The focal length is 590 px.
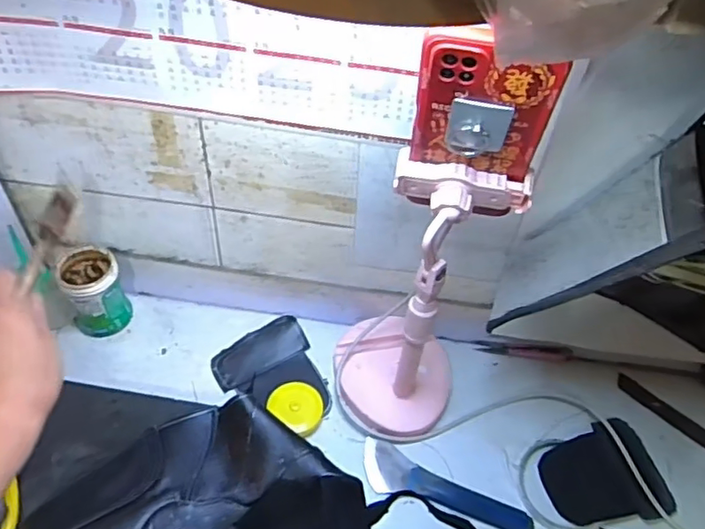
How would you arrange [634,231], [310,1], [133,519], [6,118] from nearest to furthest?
[310,1] < [634,231] < [133,519] < [6,118]

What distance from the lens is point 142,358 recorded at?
22.96 inches

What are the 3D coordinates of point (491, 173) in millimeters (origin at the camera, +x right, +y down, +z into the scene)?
(90, -59, 379)

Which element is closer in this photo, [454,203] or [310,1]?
[310,1]

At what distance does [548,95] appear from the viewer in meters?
0.309

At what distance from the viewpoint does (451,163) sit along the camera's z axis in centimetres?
37.9

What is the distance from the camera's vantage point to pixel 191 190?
21.22 inches

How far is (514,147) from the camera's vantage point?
35.2 centimetres

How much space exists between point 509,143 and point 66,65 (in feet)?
1.114

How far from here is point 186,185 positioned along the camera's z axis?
0.536 metres

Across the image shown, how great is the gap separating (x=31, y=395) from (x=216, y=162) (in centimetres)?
23.0

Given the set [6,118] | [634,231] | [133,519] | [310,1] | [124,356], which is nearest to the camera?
[310,1]

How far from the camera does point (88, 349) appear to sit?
23.09 inches

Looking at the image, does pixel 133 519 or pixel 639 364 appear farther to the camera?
pixel 639 364

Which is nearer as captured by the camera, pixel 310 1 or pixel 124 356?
pixel 310 1

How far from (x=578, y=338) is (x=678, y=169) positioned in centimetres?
25.4

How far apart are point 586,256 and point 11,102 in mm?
466

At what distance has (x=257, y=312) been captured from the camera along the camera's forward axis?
632mm

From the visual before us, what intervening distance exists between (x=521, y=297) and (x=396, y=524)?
0.218 metres

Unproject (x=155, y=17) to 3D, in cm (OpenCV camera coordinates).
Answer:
(-13.8, -17.3, 42.0)

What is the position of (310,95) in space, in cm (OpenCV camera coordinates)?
(-3.1, -12.7, 44.3)

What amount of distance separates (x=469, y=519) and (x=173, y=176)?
15.34 inches

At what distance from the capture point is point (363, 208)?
0.521 m
